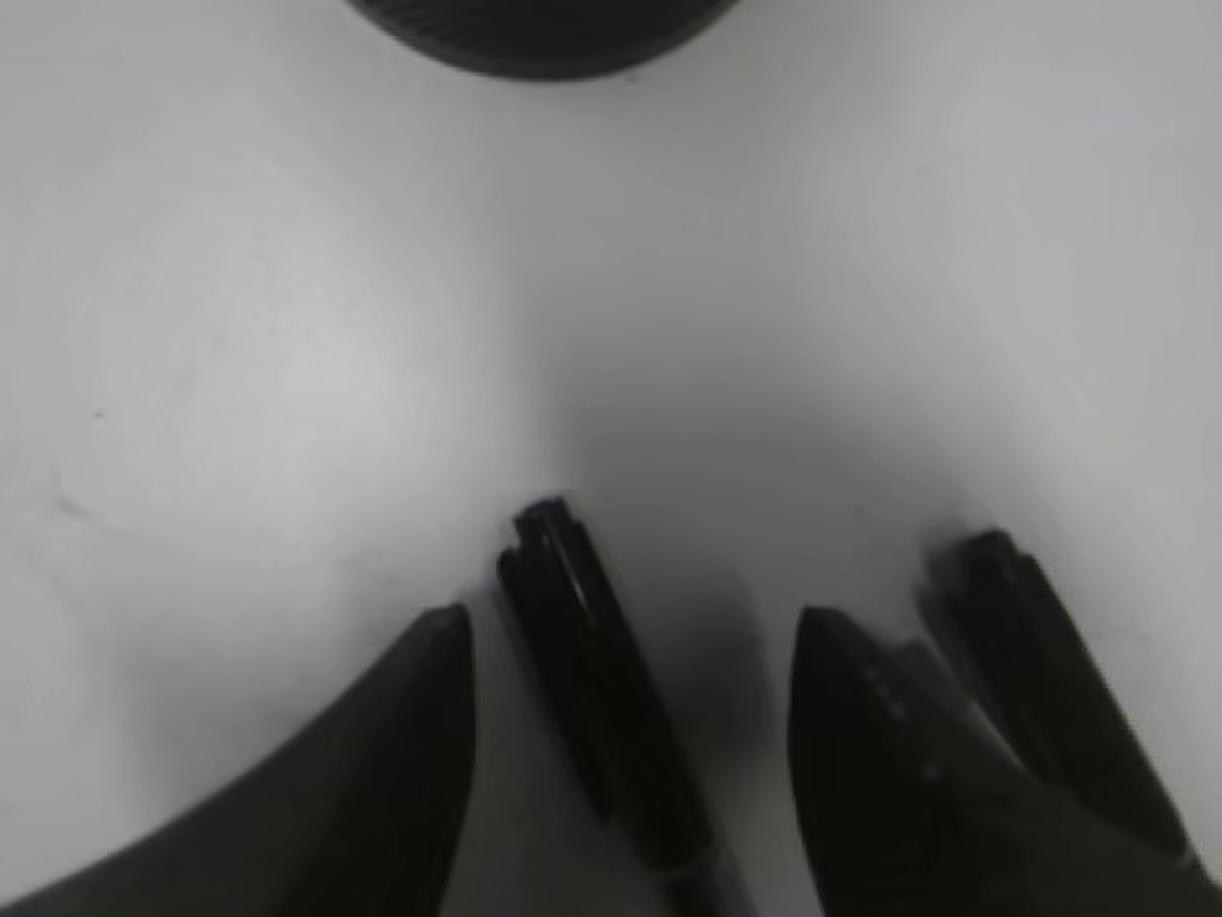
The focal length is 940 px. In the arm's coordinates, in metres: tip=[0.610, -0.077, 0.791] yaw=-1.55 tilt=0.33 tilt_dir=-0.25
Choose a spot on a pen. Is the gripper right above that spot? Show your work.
Pen: pixel (606, 726)
Where the gripper would land: (623, 673)
Offset right in the picture ≈ -0.002 m
Offset up in the picture ≈ -0.008 m
Picture right, in the arm's axes = (cos(yaw), sin(yaw)) = (cos(-1.55), sin(-1.55)) = (0.021, -1.000)
Picture up, in the arm's axes = (-sin(yaw), cos(yaw)) = (1.000, 0.021)
Move = offset right × picture right + offset up × picture up = -0.002 × (0.021, -1.000) + (-0.008) × (1.000, 0.021) = (-0.008, 0.002) m
New position = tip + move = (0.610, -0.077) + (-0.008, 0.002) = (0.602, -0.075) m
Distance to move = √((-0.008)² + 0.002²) = 0.008 m
Lined up (within 0.02 m)? 0.008 < 0.02, so yes
